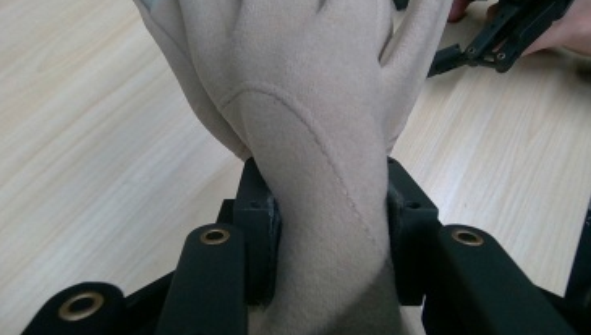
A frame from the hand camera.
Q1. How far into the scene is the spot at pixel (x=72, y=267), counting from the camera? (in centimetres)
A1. 21.7 cm

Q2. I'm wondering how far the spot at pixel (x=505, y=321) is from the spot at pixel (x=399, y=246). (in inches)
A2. 1.2 in

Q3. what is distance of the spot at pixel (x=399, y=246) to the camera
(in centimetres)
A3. 8.3 cm

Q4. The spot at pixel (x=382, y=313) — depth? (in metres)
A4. 0.081 m

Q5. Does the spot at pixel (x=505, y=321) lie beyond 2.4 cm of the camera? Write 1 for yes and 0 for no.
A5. 1

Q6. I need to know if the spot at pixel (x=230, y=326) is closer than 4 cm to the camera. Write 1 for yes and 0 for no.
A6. 0

